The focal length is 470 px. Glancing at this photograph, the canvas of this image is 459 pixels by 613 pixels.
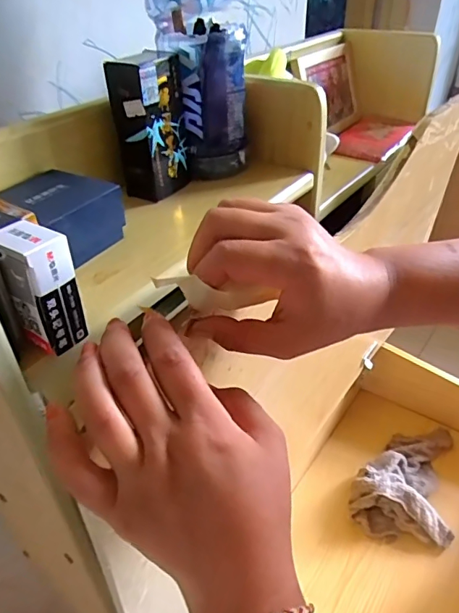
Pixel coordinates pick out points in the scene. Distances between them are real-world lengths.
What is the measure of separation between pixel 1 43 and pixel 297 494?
29.79 inches

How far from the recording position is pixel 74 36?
1.566 feet

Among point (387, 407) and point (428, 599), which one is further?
point (387, 407)

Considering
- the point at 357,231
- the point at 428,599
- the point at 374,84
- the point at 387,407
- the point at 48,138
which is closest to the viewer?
the point at 48,138

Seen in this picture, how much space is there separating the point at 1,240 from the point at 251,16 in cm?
65.3

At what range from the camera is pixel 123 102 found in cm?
39.3

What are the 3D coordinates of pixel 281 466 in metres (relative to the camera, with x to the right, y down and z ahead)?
(0.028, 0.084, 0.245)

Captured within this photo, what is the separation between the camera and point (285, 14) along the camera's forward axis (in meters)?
0.787

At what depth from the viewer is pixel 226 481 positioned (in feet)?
0.710

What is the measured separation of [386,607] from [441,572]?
0.350ft

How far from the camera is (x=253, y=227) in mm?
255

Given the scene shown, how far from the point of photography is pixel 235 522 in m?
0.214

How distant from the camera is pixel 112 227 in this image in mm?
366

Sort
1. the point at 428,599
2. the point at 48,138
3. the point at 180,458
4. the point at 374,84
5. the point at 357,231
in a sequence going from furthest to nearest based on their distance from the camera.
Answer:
the point at 374,84 → the point at 428,599 → the point at 357,231 → the point at 48,138 → the point at 180,458

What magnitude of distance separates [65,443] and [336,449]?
29.88 inches

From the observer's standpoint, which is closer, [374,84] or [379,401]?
[374,84]

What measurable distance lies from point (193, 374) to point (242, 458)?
0.152 feet

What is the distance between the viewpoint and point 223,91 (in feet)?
1.429

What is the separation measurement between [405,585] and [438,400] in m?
0.341

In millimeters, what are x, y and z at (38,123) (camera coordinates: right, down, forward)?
(-156, -149, 380)

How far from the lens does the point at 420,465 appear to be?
0.850 m

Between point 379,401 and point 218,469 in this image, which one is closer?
point 218,469

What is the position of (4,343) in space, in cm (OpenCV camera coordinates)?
(-11.6, 1.9, 24.0)
